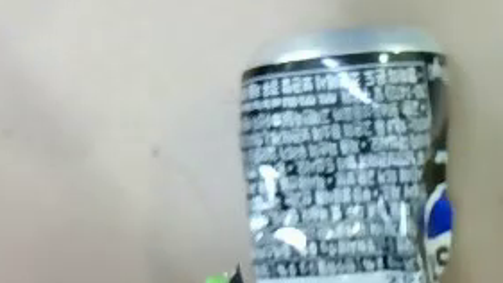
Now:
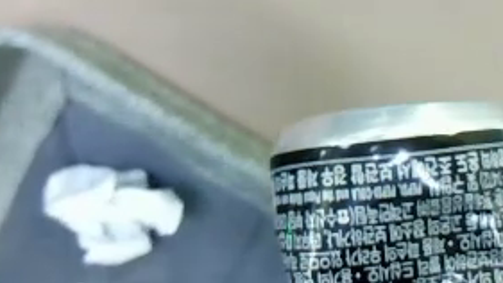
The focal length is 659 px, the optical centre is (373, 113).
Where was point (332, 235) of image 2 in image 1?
moved
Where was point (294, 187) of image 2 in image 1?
moved
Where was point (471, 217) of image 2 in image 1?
moved
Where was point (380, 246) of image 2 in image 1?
moved
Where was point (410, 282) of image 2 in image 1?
moved
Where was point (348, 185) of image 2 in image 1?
moved
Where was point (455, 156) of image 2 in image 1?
moved
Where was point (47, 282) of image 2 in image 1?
out of view
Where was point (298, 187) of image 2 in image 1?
moved
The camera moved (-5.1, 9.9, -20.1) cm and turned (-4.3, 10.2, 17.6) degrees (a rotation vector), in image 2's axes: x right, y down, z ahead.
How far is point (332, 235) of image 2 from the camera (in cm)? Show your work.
Match in image 1: it moved, so can't triangulate
Depth ≈ 10.5 cm
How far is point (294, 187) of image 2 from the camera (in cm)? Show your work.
Match in image 1: it moved, so can't triangulate
Depth ≈ 10.8 cm
